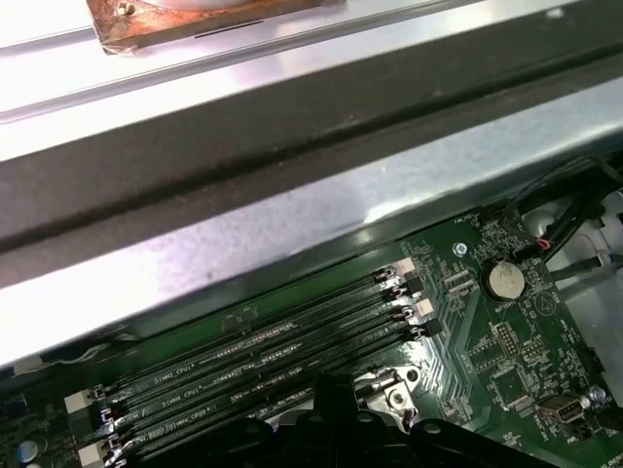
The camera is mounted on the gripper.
1. The spot at (435, 257) and the case wall located at (293, 223): which of them is farther from the lens?
The spot at (435, 257).
2. How much is the distance from the case wall located at (293, 223) to the spot at (274, 411)?
6.2 inches.
3. From this vantage point, how far off is the spot at (350, 17)?
10.0 inches.
